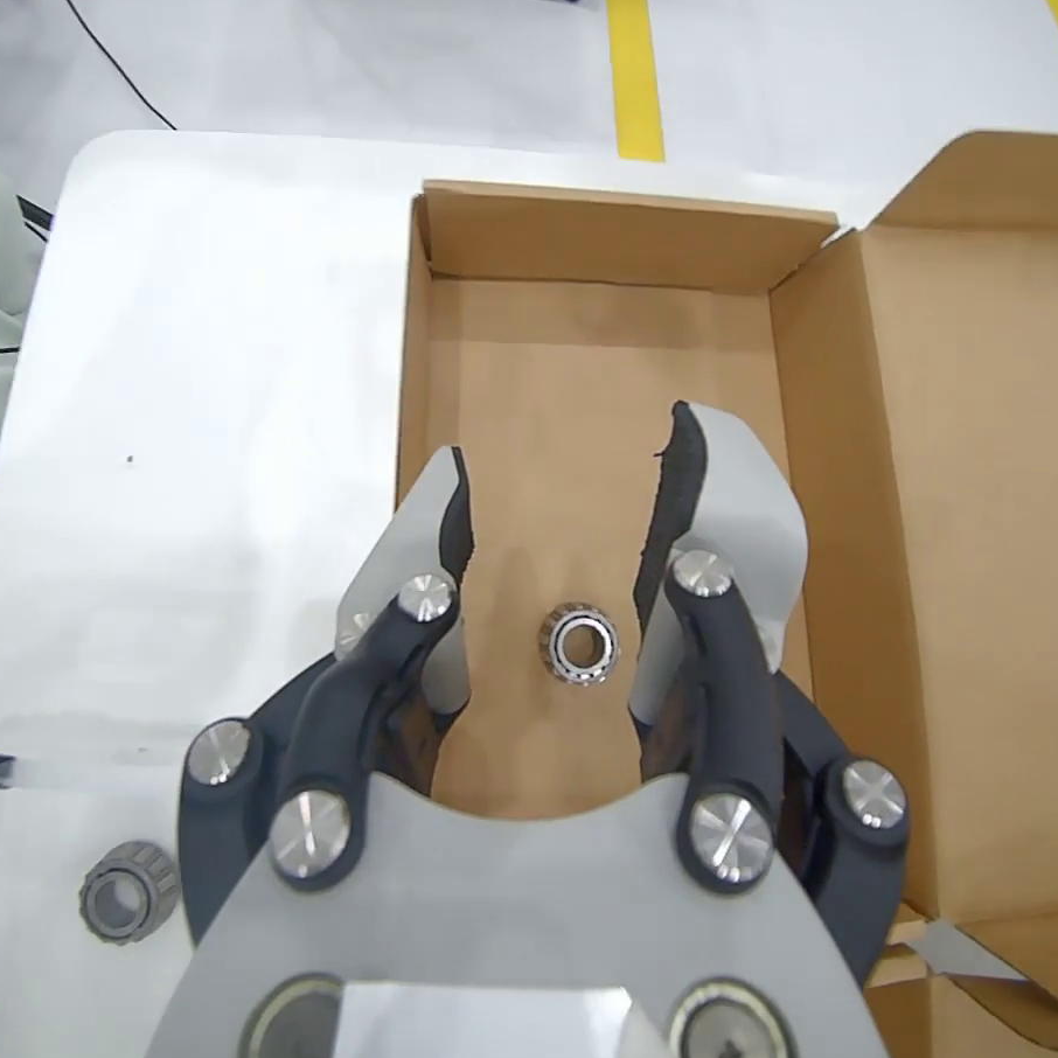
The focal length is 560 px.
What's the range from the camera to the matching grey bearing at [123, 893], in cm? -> Around 21.8 cm.
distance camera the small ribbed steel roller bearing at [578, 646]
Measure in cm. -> That's 26.6 cm.
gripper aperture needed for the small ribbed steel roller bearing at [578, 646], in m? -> It's about 0.035 m across.
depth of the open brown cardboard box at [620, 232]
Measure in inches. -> 10.7 in, roughly.
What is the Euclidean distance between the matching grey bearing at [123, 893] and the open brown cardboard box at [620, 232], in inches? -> Best guess: 14.4 in.
